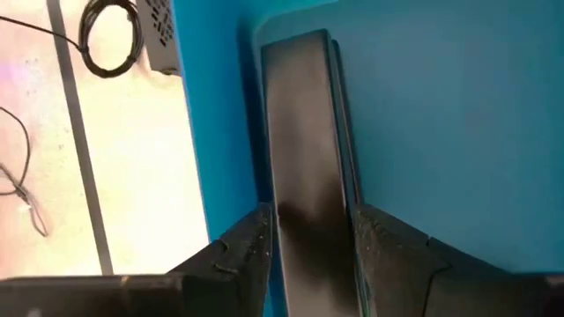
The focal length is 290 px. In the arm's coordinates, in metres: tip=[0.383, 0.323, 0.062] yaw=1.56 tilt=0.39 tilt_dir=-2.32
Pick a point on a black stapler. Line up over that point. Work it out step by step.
Black stapler: at (307, 151)
Spot straight below the gripper: (315, 205)
Offset right in the picture: about -0.004 m
Offset up in the picture: about 0.022 m
Picture right, in the arm's axes = (cos(yaw), sin(yaw)) = (cos(1.56), sin(1.56)) = (0.011, 1.000)
Picture up, in the arm's axes = (-sin(yaw), cos(yaw)) = (-1.000, 0.011)
Move = offset right * picture right + offset up * picture up = -0.004 * (0.011, 1.000) + 0.022 * (-1.000, 0.011) = (-0.022, -0.004) m
Target = tip + move = (0.383, 0.323) + (-0.022, -0.004) = (0.361, 0.319) m
Length of the move = sqrt((-0.022)^2 + (-0.004)^2) = 0.022 m
Lined up to begin with (within 0.02 m)? 0.022 >= 0.02, so no
